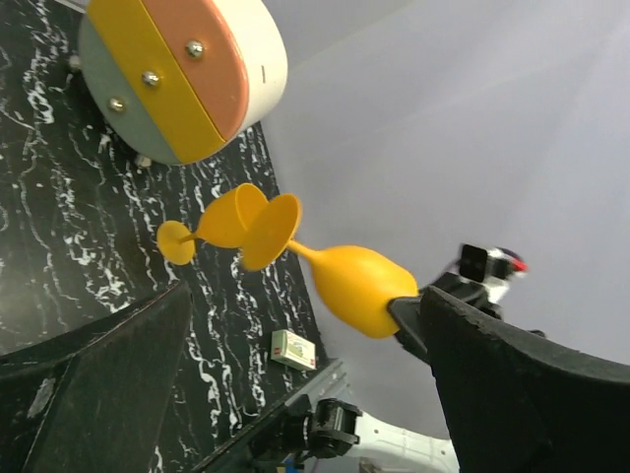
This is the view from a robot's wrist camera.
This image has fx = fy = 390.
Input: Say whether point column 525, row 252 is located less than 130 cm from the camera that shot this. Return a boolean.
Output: True
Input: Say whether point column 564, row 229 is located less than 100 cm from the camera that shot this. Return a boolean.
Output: True
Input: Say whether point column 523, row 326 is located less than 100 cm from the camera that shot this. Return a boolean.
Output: True
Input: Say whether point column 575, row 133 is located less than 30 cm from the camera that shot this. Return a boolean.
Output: False
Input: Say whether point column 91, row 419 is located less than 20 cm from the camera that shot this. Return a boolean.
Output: True
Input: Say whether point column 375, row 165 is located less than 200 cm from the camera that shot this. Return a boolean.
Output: True
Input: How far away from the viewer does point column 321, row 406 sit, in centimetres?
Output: 67.8
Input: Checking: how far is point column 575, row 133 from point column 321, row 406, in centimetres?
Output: 67.6
